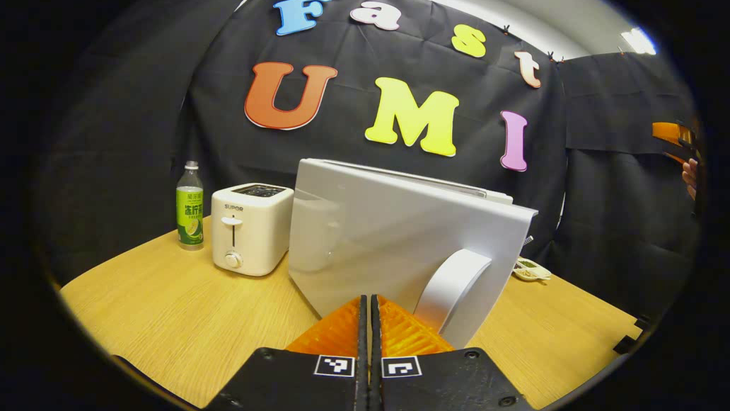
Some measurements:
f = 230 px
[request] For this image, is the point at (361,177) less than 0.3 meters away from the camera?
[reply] Yes.
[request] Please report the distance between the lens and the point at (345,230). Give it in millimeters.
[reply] ~221 millimeters.
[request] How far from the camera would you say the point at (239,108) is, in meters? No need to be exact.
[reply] ~0.62 meters.
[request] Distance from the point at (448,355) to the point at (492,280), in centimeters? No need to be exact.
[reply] ~7 centimeters.
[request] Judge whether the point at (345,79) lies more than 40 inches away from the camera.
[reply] No.
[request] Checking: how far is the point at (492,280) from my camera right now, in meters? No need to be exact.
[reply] ~0.12 meters.
